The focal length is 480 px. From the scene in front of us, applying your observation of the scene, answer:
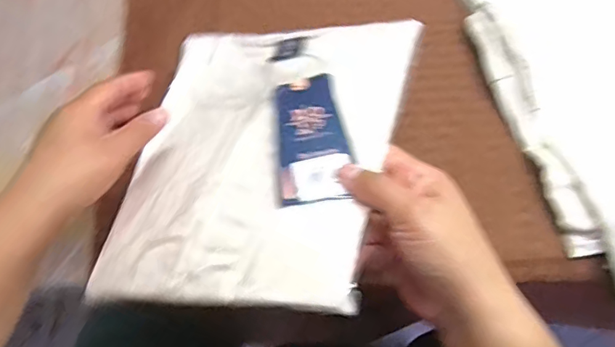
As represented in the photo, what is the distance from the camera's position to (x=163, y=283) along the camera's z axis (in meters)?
0.300

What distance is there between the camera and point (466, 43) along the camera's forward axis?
0.477 metres

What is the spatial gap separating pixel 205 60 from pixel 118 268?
20.4 cm

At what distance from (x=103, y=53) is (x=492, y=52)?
14.46 inches

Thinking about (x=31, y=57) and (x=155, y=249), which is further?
(x=31, y=57)

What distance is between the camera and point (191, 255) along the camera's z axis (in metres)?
0.298

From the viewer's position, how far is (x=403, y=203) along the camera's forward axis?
0.263 metres

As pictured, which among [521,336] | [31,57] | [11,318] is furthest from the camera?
[31,57]

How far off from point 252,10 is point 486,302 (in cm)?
36.7

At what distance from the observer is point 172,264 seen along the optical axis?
0.304 metres

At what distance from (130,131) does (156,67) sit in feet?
0.452

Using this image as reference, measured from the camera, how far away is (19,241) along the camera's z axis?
0.288 m

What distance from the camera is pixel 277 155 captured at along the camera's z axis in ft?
1.038

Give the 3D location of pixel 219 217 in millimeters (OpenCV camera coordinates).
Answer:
(-56, 28, 306)

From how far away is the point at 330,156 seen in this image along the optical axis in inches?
12.15

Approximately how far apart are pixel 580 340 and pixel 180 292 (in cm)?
114.4

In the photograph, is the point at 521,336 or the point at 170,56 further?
the point at 170,56

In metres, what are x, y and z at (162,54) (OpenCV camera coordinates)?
(-0.140, -0.115, 0.462)

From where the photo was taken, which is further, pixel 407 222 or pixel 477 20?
pixel 477 20

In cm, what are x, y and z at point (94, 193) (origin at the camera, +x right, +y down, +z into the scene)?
(-14.0, 1.3, 31.6)

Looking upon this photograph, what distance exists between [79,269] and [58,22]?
24.8 centimetres

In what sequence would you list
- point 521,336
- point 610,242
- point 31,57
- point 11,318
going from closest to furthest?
1. point 521,336
2. point 11,318
3. point 610,242
4. point 31,57

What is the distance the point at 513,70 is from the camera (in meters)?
0.439
